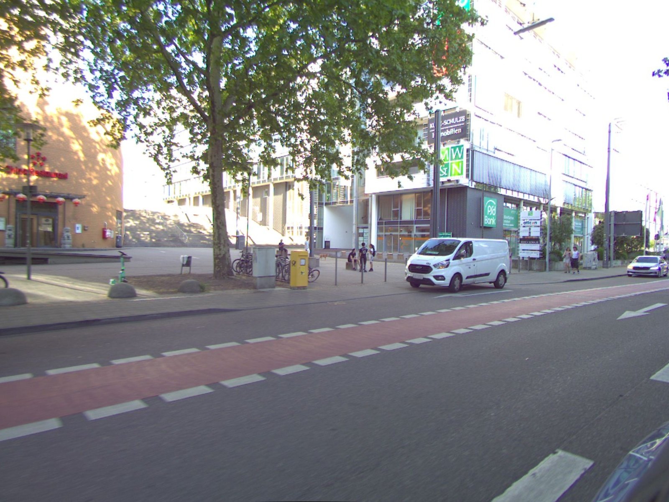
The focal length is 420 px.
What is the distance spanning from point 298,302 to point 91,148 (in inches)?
1098

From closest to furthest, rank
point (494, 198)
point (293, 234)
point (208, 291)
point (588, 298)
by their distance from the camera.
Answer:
point (208, 291), point (588, 298), point (494, 198), point (293, 234)

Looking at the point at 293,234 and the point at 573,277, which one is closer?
the point at 573,277

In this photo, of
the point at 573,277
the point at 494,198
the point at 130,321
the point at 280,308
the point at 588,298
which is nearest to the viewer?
the point at 130,321

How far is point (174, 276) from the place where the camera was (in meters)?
15.9

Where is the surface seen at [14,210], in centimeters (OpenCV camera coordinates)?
(-2164, -265, 2676)

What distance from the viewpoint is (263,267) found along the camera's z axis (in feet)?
45.8

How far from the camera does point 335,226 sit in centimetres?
5883

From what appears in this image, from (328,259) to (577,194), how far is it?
40.5 meters

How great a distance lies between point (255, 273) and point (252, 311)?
417 centimetres

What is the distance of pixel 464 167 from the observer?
34971mm

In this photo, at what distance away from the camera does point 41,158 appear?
90.4 ft

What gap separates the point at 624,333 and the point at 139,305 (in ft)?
33.2

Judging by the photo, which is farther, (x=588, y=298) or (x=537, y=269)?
(x=537, y=269)

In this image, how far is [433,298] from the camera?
42.5 feet

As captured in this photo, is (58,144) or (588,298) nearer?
(588,298)

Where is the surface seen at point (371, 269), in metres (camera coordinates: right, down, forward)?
(2.11, 1.00, 23.85)

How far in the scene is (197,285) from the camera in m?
12.7

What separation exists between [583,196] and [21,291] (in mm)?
62477

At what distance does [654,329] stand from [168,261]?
2207 centimetres

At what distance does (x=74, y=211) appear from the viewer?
97.2ft

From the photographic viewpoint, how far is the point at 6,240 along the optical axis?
25.9m

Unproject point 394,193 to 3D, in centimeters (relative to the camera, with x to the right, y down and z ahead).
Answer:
(617, -565, 4325)
